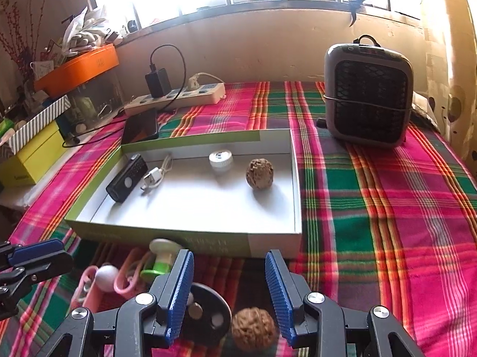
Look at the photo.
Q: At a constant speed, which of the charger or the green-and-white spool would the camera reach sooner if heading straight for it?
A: the green-and-white spool
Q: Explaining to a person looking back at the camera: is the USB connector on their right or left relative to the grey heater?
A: right
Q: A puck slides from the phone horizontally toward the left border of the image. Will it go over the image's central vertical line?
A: no
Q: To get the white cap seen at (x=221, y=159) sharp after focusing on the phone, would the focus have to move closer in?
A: yes
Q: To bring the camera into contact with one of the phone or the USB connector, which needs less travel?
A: the USB connector
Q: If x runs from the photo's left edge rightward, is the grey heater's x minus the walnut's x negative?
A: no
